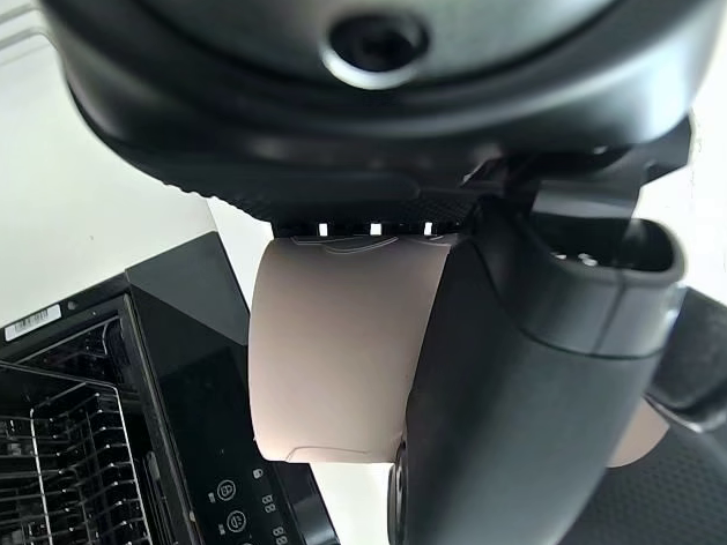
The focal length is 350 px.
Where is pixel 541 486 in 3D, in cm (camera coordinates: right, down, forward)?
(3.5, 4.2, 6.6)

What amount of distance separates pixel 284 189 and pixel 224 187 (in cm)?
1.1

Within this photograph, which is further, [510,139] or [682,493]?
[682,493]

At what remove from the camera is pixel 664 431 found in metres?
0.085

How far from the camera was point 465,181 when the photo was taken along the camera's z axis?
0.209ft

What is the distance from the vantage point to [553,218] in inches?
2.20

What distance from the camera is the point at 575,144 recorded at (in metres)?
0.052

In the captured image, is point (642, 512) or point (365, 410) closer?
point (365, 410)

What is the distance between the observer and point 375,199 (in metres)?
0.074

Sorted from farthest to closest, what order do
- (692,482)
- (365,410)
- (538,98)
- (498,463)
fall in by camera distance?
(692,482), (365,410), (498,463), (538,98)

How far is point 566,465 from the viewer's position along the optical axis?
0.207ft

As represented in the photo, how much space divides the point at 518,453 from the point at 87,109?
0.092 metres

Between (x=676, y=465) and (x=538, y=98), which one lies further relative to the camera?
(x=676, y=465)

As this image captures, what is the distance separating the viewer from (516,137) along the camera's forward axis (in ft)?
0.166

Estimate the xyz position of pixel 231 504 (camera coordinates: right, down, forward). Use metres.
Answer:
(-0.112, 0.197, 0.293)

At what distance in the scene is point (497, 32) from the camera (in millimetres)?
40

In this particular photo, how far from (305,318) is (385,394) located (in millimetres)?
28

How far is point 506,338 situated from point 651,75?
1.56 inches

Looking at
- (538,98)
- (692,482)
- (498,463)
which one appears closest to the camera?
(538,98)

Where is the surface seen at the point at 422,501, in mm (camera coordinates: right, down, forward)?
(14, 54, 79)

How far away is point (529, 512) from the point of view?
0.069 metres

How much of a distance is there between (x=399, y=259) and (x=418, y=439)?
4.5cm

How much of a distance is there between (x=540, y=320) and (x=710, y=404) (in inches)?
2.05
